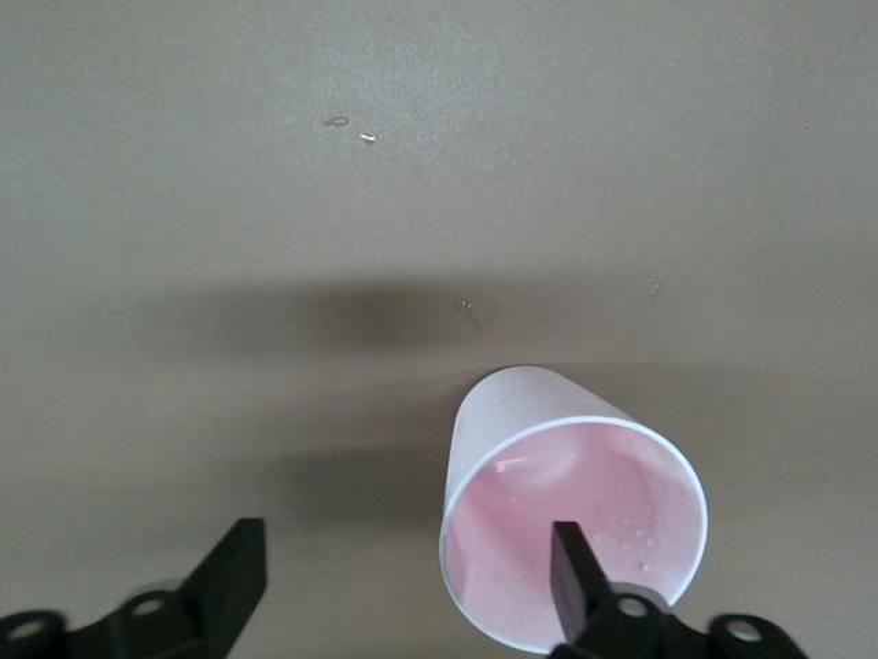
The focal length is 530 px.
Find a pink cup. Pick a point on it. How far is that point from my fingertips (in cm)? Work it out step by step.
Where the fingertips would meet: pixel (409, 536), depth ~ 16.4 cm
Pink cup: pixel (543, 452), depth ~ 22.6 cm
Forward = object depth - fingertip depth = 22.6 - 16.4 = 6.2 cm
Right of the fingertips ~ 5.3 cm
Down from the fingertips ~ -1.3 cm
Distance = sqrt(forward**2 + right**2 + down**2) = sqrt(6.2**2 + 5.3**2 + (-1.3)**2) = 8.3 cm
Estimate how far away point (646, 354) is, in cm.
22.4
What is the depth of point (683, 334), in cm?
22.3
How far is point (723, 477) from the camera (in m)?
0.24
